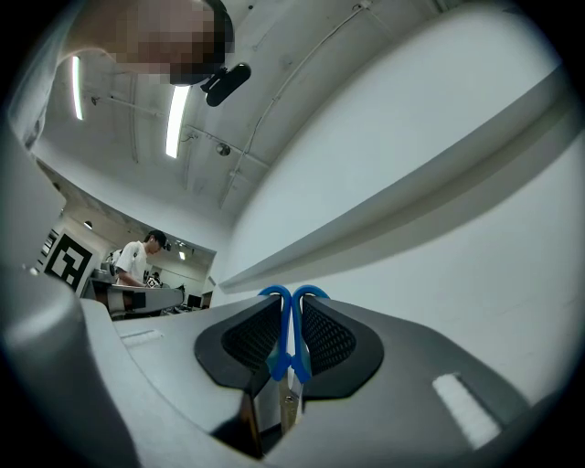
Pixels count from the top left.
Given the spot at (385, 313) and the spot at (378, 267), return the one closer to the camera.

The spot at (385, 313)

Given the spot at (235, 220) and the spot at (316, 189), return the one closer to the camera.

The spot at (316, 189)

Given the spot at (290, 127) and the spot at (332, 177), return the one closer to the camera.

The spot at (332, 177)

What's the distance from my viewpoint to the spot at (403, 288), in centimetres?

Roughly 34.0 cm

